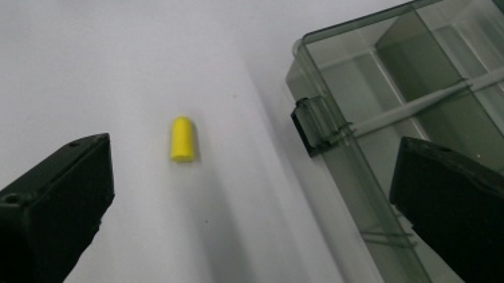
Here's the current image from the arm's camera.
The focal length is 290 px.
1. How wide must the gripper open to fit around the yellow cylinder? A rough figure will do.
1 cm.
2. How far from the box located at x=333, y=75 is the yellow cylinder located at x=182, y=138?
[A] 19 cm
[B] 10 cm
[C] 38 cm
[B] 10 cm
